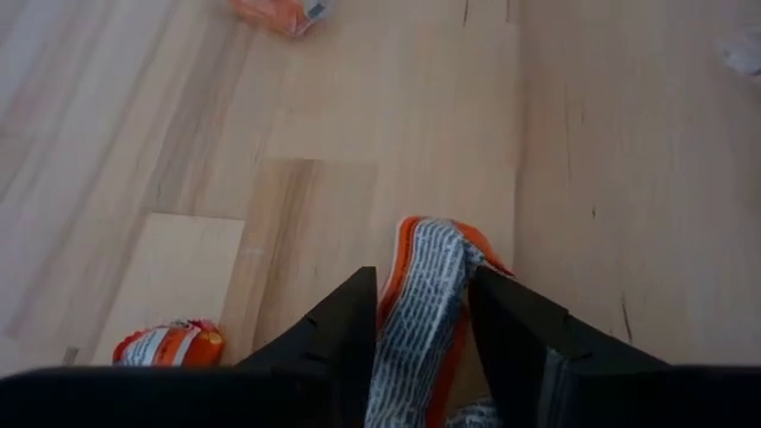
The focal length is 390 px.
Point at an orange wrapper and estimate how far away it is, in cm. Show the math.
Pixel: (183, 344)
Edge pixels: (120, 342), (222, 342)
Size in the image = 222 - 120 = 102 px
Actual size ≈ 3.2 cm
Depth = focal length × actual size / size in the image = 390 × 3.2 / 102 = 12.2 cm
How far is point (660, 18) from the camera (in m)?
0.142
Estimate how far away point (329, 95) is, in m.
0.152
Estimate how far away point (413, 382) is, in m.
0.092
